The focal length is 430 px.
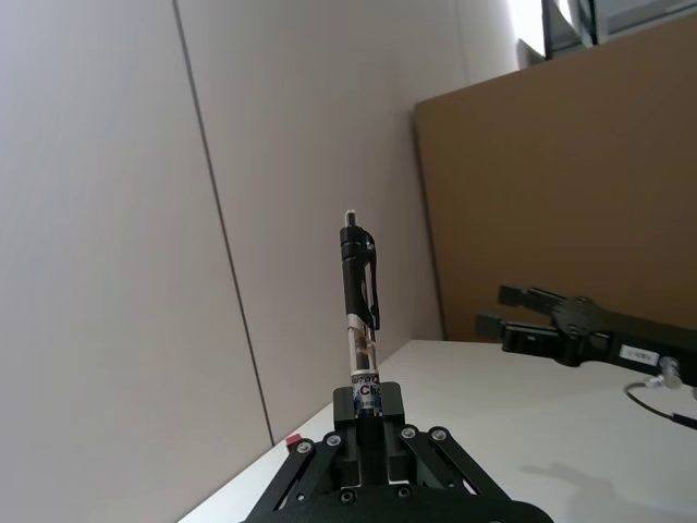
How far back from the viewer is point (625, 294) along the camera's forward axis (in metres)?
0.769

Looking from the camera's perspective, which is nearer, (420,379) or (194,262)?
(194,262)

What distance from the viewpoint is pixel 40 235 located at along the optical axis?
388mm

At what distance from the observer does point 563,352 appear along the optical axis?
0.984 ft

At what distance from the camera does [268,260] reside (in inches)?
24.18

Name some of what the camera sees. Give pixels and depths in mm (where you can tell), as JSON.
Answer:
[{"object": "black clip pen", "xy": [359, 292]}, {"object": "brown board", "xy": [566, 207], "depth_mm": 804}]

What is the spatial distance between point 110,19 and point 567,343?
537mm

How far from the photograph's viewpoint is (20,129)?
380mm

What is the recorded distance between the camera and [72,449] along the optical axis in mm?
396

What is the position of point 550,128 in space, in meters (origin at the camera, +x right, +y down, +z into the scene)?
(0.373, -0.237, 0.796)

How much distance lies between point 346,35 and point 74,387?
71.7cm

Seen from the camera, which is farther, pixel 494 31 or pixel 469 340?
pixel 494 31

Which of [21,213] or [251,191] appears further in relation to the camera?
[251,191]

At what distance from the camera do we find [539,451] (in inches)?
19.99

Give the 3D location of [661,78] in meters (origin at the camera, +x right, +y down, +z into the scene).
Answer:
(0.499, -0.282, 0.681)

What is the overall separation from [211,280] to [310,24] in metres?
0.469

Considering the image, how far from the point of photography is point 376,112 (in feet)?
2.852

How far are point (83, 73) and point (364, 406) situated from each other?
17.82 inches
